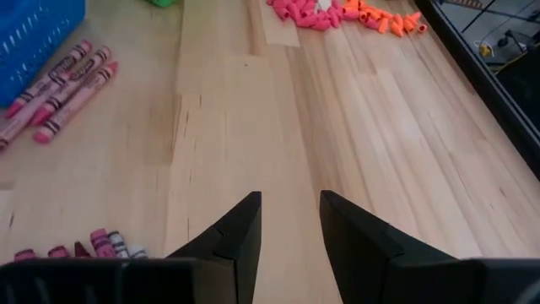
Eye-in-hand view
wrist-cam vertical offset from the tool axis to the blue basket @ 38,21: 3.0 in up.
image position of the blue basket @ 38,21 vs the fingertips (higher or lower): Higher.
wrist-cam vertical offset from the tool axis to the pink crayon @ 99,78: 1.4 in up.
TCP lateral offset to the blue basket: 7.0 in left.
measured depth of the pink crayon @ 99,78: 8.7 in.
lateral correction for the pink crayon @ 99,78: 5.9 in left.
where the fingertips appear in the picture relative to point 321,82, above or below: Below.
